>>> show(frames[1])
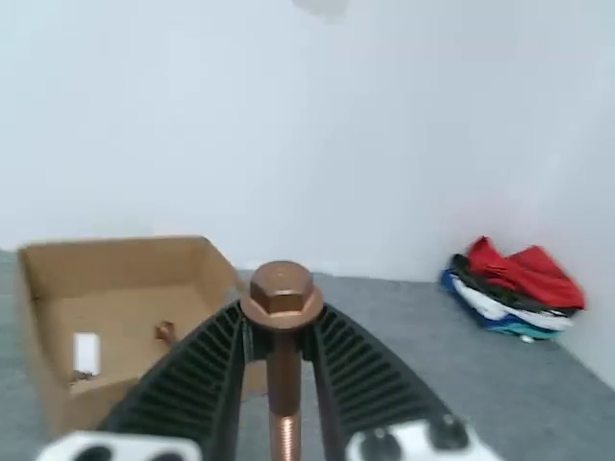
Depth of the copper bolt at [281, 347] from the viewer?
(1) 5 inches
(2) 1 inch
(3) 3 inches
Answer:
(1)
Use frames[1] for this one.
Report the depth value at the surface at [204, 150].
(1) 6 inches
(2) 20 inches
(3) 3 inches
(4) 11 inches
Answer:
(2)
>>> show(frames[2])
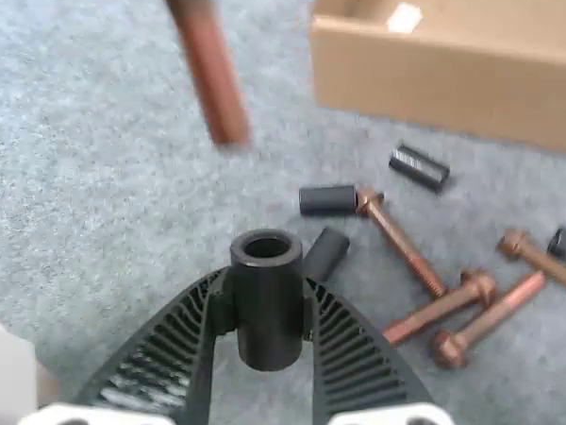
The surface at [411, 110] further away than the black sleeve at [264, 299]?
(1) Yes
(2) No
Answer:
(1)
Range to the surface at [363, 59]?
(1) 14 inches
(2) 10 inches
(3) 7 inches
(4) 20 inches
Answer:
(2)
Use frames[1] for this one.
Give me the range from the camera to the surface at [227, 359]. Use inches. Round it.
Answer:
4 inches
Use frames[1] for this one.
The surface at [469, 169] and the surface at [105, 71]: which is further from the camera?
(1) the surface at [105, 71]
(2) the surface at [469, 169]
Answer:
(2)
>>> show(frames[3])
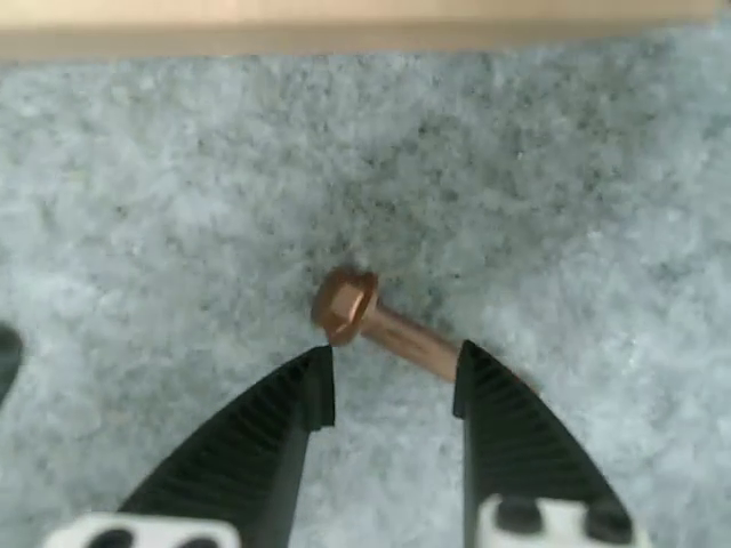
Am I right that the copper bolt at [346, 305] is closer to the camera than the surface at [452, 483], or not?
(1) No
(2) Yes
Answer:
(2)
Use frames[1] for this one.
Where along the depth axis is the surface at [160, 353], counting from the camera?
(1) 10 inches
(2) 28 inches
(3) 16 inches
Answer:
(3)
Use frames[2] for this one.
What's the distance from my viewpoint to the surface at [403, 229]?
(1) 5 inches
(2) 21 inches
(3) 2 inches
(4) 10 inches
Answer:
(4)
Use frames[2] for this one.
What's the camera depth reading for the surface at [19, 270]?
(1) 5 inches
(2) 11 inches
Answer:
(2)
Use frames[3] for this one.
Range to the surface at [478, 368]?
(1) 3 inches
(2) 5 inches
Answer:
(2)
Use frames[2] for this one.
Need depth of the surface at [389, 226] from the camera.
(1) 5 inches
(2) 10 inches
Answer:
(2)
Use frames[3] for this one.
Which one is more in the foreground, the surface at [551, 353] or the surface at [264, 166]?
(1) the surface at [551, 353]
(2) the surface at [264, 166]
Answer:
(2)
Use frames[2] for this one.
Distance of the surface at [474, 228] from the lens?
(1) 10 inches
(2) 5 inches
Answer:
(1)
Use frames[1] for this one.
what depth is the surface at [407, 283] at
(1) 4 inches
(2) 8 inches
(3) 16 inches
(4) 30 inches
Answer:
(4)
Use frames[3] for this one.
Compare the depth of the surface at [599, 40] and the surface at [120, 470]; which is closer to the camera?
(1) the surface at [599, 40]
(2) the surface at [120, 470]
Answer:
(1)
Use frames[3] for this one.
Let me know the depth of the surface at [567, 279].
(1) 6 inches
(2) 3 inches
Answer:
(1)
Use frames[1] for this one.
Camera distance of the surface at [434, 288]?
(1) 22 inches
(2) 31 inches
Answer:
(2)
